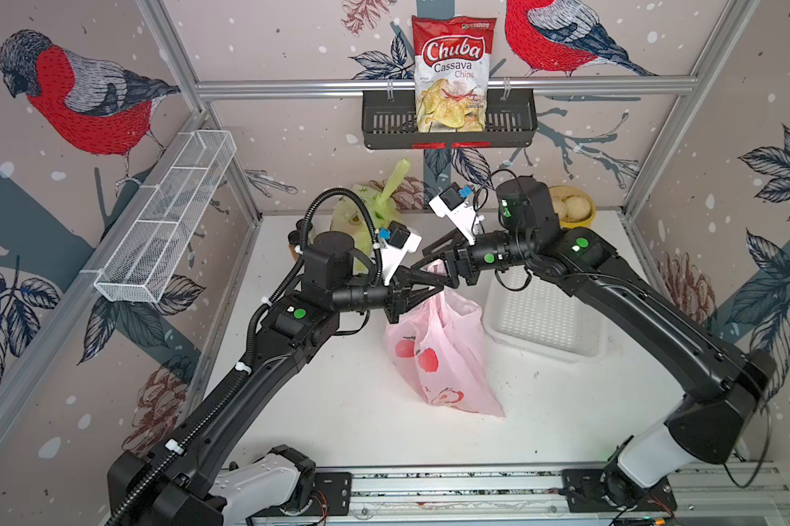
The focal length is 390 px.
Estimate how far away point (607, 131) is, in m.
1.105
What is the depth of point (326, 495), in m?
0.739
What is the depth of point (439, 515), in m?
0.732
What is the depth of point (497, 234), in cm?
59.0
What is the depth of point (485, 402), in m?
0.764
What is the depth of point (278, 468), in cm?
61.1
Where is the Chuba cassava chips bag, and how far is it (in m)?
(450, 90), 0.866 m
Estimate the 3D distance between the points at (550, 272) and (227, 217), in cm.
97.3
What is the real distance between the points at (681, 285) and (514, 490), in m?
0.690
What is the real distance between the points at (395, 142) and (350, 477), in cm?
72.1
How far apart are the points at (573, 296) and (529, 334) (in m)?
0.465
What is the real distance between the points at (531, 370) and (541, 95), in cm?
68.9
